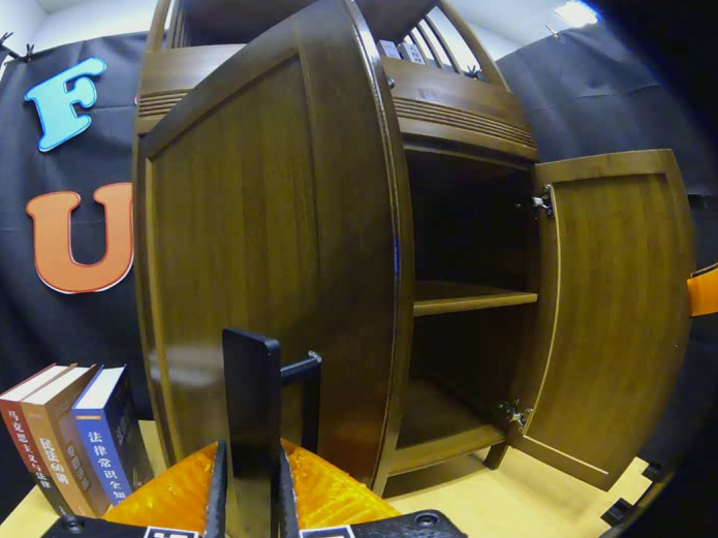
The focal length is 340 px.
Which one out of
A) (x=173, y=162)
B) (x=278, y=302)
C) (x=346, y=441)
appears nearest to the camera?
(x=346, y=441)

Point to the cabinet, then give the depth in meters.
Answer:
[444, 119], 0.371 meters

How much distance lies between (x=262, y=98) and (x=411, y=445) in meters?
0.530

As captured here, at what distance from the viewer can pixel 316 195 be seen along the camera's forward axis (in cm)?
13.2

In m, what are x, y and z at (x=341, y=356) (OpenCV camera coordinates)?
(-0.006, 0.040, 0.128)

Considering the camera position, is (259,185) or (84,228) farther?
(84,228)

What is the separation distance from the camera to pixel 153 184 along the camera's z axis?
9.92 inches

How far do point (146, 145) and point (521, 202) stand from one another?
0.498 m

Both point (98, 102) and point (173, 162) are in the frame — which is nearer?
point (173, 162)

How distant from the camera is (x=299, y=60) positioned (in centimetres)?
12.9

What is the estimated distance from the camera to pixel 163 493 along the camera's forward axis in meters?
0.066

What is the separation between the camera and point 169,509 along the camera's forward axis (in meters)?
0.059

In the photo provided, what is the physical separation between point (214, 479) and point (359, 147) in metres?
0.145

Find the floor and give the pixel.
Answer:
[527, 532]

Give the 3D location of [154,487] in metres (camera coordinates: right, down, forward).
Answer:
(-0.059, 0.080, 0.068)

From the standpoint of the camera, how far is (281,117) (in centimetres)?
14.1

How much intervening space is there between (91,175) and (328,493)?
845mm

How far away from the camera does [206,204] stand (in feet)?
0.630

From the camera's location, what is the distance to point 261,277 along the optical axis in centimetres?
15.7
